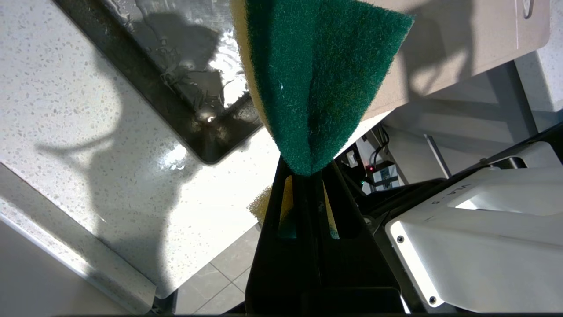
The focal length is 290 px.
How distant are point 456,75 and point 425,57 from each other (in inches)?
2.36

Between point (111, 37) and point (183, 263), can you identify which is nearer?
point (183, 263)

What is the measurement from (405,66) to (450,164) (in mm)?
665

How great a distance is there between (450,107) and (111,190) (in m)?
0.778

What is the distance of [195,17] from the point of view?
512 millimetres

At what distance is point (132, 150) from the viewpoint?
33.3cm

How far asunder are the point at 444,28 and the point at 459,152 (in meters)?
0.551

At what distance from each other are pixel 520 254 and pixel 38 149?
47.1 cm

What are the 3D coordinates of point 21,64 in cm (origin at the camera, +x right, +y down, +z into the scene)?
(-26.1, -10.0, 28.7)

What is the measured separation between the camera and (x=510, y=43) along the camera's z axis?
418mm

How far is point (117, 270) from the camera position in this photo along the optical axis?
13.31 inches

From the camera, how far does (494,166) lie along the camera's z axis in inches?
17.38

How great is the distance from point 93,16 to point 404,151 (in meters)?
1.106

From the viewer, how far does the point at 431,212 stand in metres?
0.375

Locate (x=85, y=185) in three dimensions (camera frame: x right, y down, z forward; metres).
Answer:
(-0.227, 0.025, 0.329)

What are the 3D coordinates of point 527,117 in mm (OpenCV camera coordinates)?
(473, -88, 542)

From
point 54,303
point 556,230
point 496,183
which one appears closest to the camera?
point 556,230

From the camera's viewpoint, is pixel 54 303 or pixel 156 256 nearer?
pixel 54 303

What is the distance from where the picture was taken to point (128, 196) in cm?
34.5

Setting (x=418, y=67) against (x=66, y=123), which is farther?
(x=418, y=67)

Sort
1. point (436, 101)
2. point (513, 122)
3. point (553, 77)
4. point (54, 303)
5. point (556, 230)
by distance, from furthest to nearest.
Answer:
1. point (436, 101)
2. point (513, 122)
3. point (553, 77)
4. point (54, 303)
5. point (556, 230)

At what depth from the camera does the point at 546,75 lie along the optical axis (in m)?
0.454

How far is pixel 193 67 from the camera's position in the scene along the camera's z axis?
52.8 centimetres
